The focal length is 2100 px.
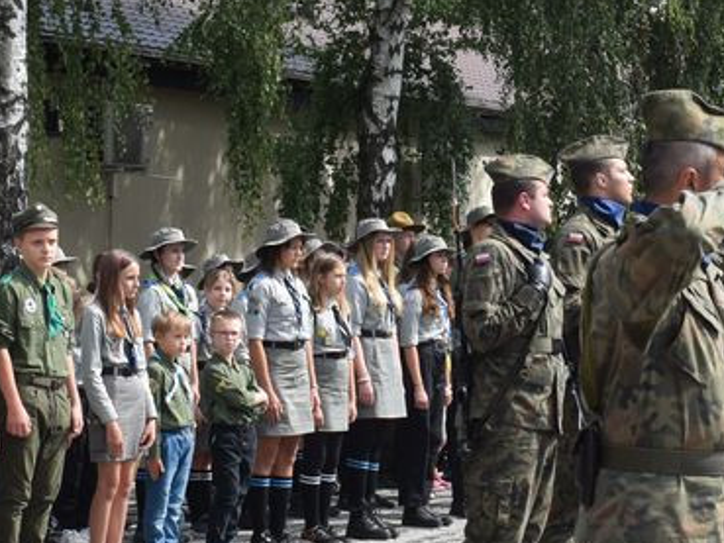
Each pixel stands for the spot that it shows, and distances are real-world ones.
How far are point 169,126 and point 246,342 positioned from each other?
11.8 meters

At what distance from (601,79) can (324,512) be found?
343 inches

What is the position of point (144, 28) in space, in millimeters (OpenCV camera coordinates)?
(-2525, -2822, 24583)

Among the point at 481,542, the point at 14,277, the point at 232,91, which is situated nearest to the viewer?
the point at 481,542

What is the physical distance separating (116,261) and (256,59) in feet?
23.4

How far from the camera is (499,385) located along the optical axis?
8.96 metres

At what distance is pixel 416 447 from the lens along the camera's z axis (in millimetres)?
15603

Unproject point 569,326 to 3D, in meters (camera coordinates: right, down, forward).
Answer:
(0.75, 0.20, 7.58)

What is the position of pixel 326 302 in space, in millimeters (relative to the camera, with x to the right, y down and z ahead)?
(-237, 212, 14175)

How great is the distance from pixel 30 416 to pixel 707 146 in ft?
21.0

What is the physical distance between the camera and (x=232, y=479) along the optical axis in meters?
12.9

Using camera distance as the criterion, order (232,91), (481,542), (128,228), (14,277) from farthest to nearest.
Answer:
(128,228) → (232,91) → (14,277) → (481,542)

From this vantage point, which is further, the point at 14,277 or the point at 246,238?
the point at 246,238

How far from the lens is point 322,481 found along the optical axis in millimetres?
14126

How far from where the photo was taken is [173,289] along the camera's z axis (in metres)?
13.1

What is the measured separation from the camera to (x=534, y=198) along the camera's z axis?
9.14m

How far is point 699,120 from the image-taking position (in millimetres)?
5597

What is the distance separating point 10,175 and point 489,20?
22.2 ft

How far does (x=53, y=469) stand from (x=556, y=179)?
1256cm

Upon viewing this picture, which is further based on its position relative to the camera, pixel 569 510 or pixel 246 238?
pixel 246 238

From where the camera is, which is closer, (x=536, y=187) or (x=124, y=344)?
(x=536, y=187)

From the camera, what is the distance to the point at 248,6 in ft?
58.3

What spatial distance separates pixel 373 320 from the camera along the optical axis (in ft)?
48.5
